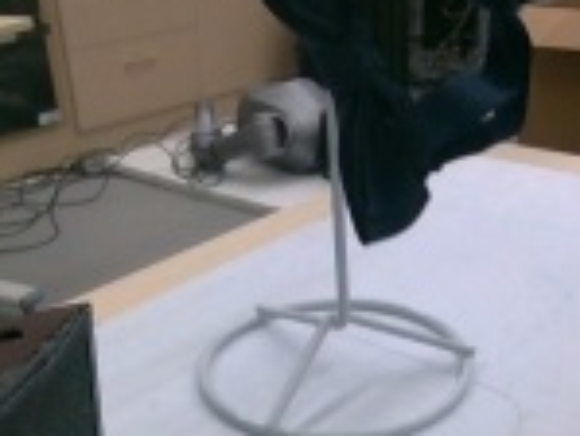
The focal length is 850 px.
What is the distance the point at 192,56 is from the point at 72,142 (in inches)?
22.92

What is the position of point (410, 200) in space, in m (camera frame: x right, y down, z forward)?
(0.040, -0.005, 0.282)

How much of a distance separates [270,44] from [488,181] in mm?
2912

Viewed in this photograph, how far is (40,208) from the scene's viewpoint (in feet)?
8.612

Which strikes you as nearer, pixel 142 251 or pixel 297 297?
pixel 297 297

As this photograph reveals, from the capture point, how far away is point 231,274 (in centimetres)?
53.6

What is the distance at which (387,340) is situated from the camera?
448 mm

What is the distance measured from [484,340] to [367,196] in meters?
0.195

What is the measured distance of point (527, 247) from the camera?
0.550 meters

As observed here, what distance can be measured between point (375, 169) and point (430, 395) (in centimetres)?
16.1

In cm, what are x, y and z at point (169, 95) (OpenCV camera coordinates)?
(-43.9, -44.3, 321.5)

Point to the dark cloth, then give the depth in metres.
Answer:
(383, 130), 0.275 metres

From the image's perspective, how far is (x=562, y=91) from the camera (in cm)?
228.0

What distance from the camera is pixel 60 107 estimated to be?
2.931 metres

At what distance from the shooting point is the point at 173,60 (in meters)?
3.190

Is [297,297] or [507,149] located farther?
[507,149]

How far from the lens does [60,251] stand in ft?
7.530

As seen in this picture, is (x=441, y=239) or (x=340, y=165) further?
(x=441, y=239)
